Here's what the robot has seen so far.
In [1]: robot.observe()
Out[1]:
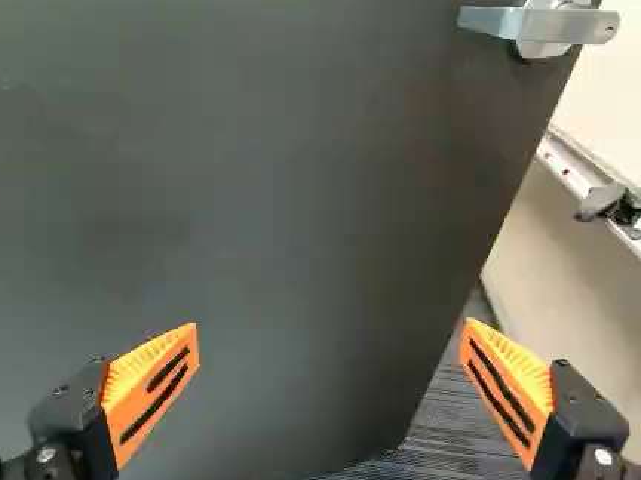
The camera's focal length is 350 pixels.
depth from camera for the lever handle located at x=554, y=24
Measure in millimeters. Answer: 304 millimeters
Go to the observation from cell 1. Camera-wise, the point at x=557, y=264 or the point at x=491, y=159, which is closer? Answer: the point at x=491, y=159
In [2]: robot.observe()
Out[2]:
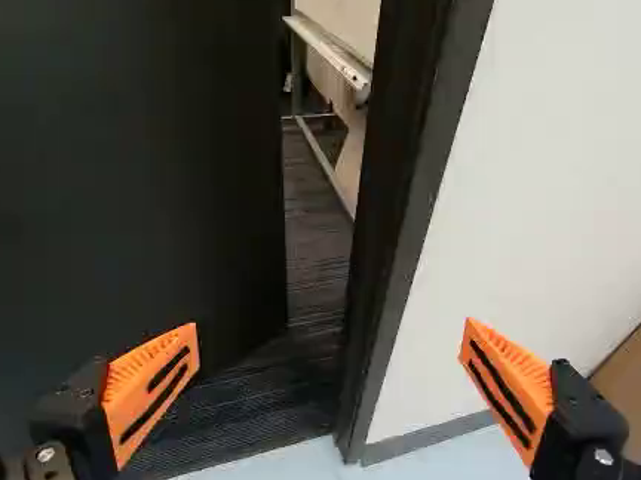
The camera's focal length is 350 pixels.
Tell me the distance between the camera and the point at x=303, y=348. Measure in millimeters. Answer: 1156 millimeters
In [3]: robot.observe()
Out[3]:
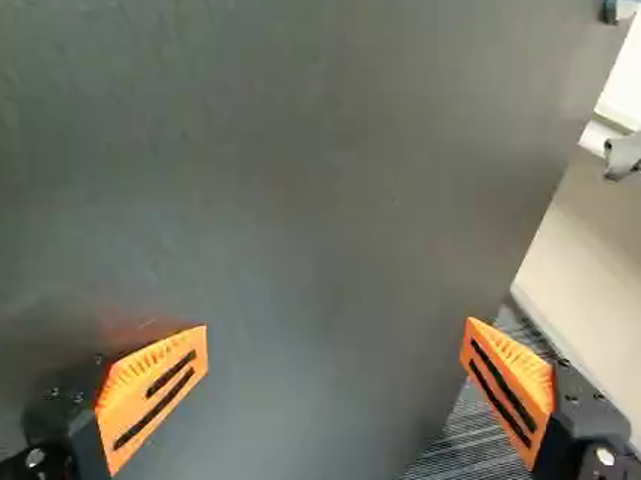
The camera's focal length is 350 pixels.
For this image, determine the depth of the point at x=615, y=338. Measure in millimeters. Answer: 952 millimeters
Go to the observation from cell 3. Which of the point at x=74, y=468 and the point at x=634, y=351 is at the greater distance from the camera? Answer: the point at x=634, y=351
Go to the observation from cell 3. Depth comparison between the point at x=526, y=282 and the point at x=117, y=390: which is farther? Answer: the point at x=526, y=282
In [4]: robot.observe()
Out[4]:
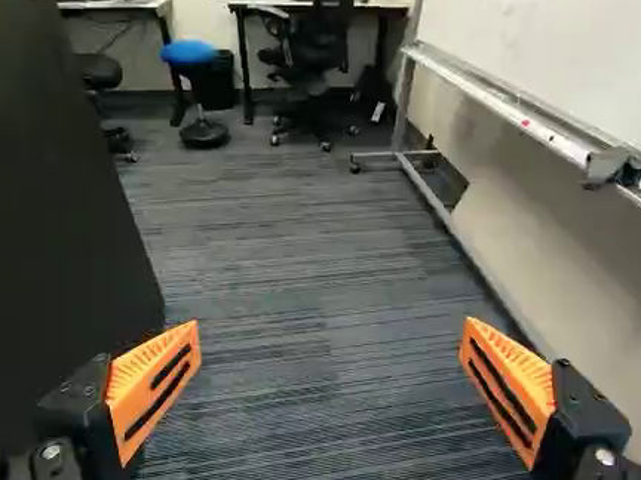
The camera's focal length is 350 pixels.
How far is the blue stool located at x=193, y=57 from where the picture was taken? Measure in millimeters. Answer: 2065 millimeters
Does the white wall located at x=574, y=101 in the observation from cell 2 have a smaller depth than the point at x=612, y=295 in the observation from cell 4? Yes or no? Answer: yes
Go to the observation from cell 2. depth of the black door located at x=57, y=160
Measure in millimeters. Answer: 543 millimeters
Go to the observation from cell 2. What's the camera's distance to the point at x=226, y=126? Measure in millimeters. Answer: 689 millimeters
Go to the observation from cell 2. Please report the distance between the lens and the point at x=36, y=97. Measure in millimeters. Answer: 489 millimeters
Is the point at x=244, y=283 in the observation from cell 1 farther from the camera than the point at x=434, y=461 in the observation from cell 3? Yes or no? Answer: no
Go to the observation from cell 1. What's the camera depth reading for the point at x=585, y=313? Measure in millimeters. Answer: 990 millimeters
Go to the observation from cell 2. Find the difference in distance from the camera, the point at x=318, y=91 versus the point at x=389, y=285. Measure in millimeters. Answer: 2453 millimeters
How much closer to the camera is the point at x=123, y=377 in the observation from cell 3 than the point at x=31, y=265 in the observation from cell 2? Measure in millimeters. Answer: 465 millimeters
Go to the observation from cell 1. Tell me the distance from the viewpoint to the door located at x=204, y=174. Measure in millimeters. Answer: 354 millimeters
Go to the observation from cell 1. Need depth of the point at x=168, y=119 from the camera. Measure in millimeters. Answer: 316 millimeters
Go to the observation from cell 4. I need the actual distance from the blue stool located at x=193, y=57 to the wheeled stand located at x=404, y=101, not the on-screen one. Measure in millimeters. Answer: 1232 millimeters
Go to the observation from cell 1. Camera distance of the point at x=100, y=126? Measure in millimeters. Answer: 304 millimeters
